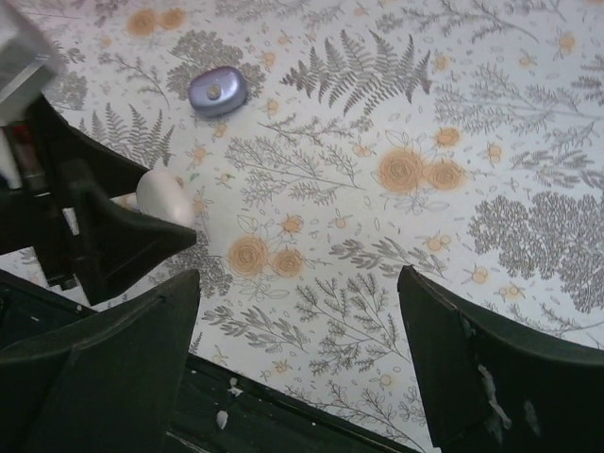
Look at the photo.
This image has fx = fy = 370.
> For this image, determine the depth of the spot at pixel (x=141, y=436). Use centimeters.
9.6 centimeters
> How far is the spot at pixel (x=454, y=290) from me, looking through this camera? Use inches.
13.0 inches
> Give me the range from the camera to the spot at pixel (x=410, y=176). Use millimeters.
358 millimeters
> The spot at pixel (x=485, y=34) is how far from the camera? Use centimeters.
37.1 centimeters
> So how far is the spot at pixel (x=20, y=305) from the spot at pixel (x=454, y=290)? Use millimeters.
464 millimeters
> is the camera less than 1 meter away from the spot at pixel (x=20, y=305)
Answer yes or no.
yes
